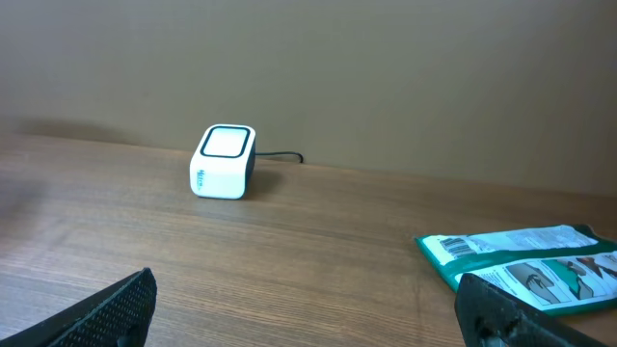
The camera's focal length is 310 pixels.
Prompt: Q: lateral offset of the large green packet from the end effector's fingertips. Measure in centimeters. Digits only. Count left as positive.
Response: -28.5

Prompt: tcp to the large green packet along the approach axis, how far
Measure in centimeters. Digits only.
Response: 21.6

